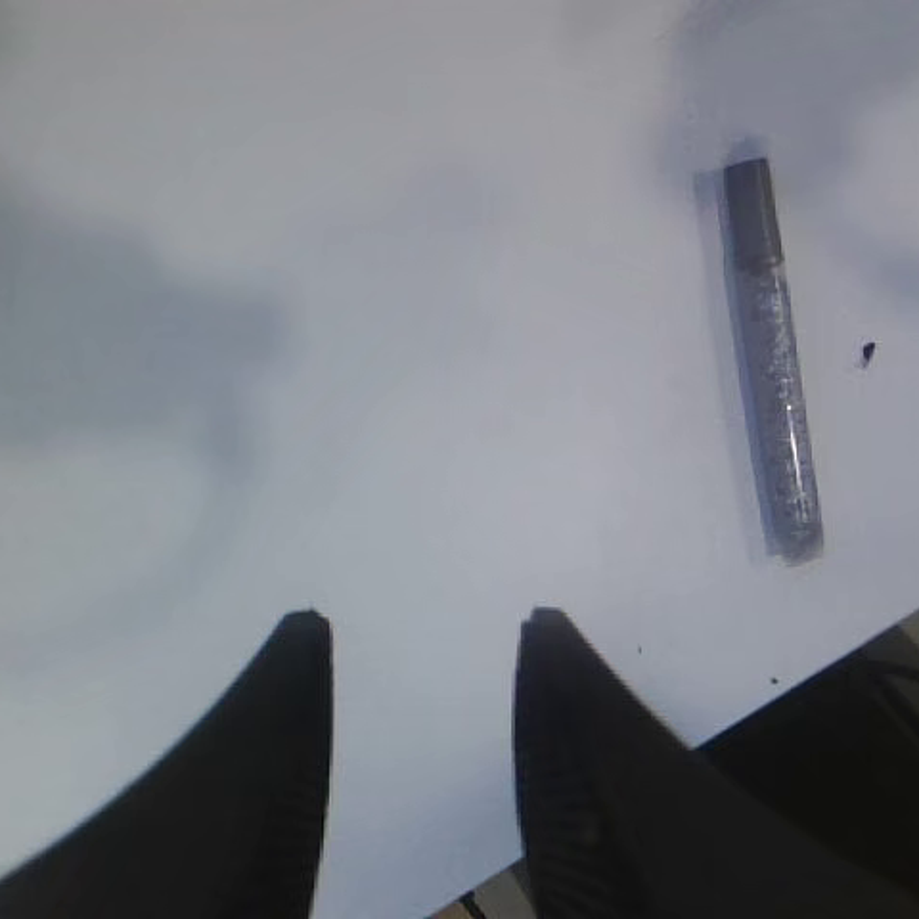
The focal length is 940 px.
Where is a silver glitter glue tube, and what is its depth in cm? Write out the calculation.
Location: (762, 295)
Opposite edges: (743, 162), (797, 559)
Size in the image = √((797 - 743)² + (559 - 162)²) = 401 px
Physical size ≈ 12.6 cm
Depth = focal length × physical size / size in the image = 940 × 12.6 / 401 = 29.5 cm
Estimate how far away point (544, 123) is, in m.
0.287
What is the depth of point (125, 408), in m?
0.288
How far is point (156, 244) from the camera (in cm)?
28.3
